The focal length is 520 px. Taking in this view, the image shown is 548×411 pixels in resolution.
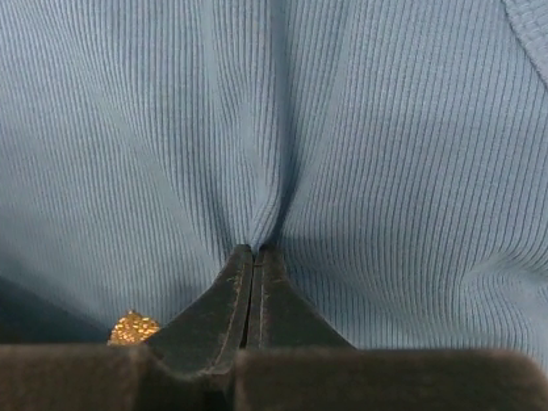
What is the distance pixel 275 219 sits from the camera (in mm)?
139

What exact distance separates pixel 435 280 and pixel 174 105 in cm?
8.1

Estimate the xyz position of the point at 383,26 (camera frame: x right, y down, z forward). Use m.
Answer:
(0.025, -0.041, 0.115)

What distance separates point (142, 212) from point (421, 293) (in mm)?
83

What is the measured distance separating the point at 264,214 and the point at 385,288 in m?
0.037

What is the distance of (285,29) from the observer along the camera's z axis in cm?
12.4

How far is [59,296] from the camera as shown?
0.587 ft

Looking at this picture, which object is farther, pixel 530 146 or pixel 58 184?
pixel 58 184

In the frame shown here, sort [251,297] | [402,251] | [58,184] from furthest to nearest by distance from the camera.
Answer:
[58,184], [402,251], [251,297]

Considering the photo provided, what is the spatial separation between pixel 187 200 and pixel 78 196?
3.7cm

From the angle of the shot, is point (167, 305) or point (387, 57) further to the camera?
point (167, 305)

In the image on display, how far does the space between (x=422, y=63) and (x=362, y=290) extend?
0.061 meters

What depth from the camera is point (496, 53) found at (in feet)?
0.366

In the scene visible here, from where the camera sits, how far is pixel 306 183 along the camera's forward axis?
0.134m

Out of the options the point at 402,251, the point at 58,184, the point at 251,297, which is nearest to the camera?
the point at 251,297

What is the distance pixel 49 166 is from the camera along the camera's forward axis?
0.156 meters

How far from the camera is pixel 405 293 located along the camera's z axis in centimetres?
13.3

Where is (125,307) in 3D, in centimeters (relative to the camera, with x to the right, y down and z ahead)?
(-4.9, 3.4, 17.1)

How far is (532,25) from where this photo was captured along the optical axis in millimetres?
108

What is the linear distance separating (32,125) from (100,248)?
4.3 cm

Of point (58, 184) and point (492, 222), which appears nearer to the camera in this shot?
point (492, 222)

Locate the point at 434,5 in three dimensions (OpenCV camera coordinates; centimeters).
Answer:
(3.5, -4.4, 11.2)

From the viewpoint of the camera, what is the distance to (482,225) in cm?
12.0
